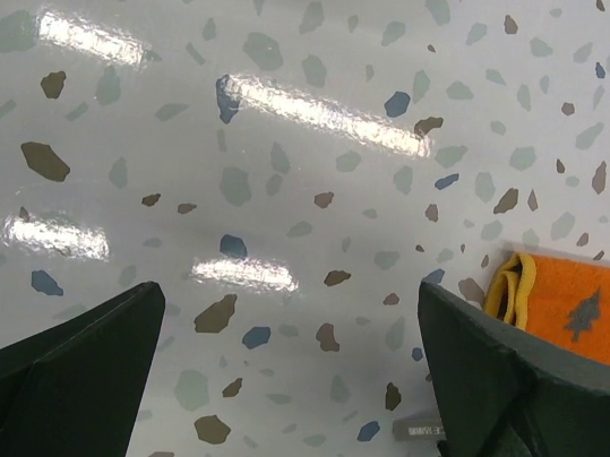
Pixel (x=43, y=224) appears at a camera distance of 198 mm.
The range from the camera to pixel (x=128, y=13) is 189 mm.
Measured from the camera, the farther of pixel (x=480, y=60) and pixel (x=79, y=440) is pixel (x=480, y=60).
